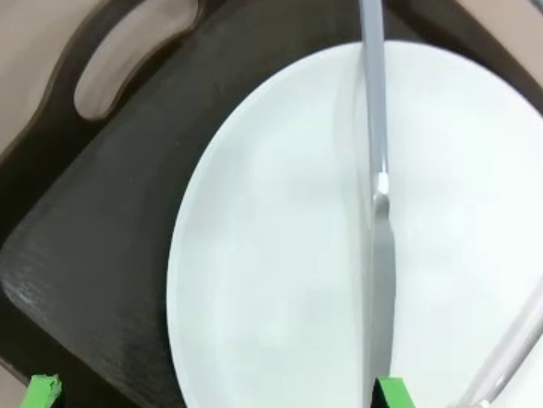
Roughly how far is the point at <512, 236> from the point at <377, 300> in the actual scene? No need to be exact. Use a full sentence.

The 3D distance between the point at <512, 236> and the point at <377, 300> comes to 0.09 metres.

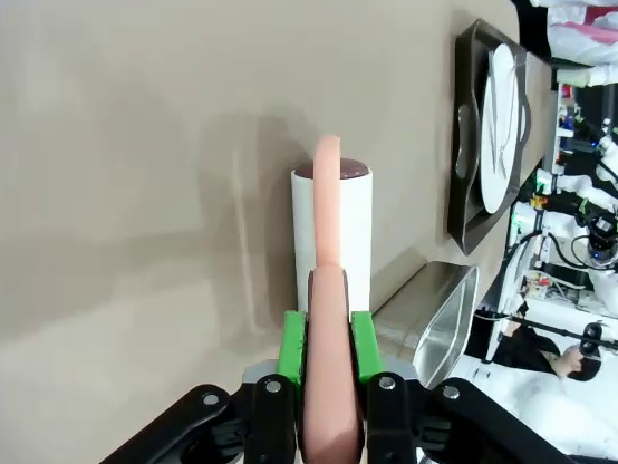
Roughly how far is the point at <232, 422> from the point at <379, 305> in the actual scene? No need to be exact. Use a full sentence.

The 3D distance between the point at <232, 422> and the point at <379, 305> comes to 0.28 metres.

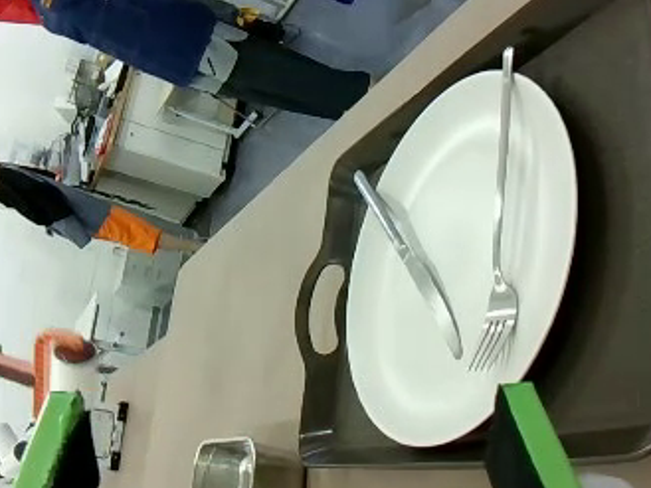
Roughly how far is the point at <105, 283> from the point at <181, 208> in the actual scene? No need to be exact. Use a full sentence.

The 3D distance between the point at <105, 283> and the point at <181, 208> comes to 1.11 metres.

